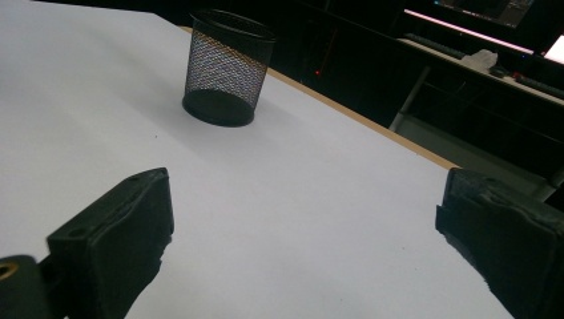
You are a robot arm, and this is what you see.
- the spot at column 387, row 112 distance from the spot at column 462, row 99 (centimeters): 37.1
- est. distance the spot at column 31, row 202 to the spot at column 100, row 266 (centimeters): 15.6
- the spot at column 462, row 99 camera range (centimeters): 148.0
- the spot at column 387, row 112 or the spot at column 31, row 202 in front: spot at column 31, row 202
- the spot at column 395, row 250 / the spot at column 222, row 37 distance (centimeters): 23.4
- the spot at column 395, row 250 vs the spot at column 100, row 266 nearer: spot at column 100, row 266
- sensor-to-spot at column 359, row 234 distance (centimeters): 23.2
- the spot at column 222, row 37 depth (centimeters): 26.0
